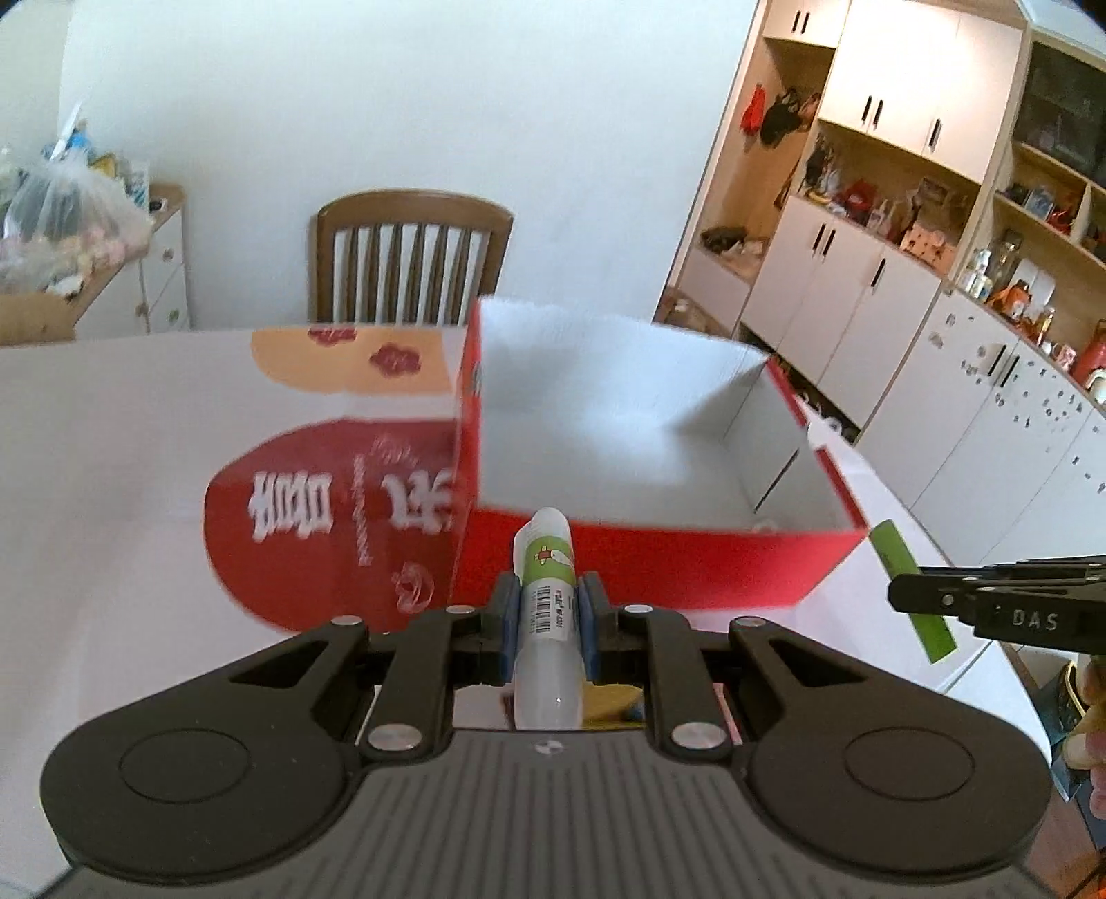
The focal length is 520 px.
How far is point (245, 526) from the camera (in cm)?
31.1
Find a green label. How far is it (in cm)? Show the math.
Location: (547, 554)
Edges: (524, 561), (574, 562)
Size in the image = √((574 − 524)² + (562 − 561)²) = 50 px
True size ≈ 1.5 cm
Distance = focal length × true size ÷ size in the image = 520 × 1.5 ÷ 50 = 15.6 cm
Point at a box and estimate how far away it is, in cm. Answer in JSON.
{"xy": [670, 445], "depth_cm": 49.3}
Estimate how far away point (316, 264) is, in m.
0.970
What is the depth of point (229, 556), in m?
0.292
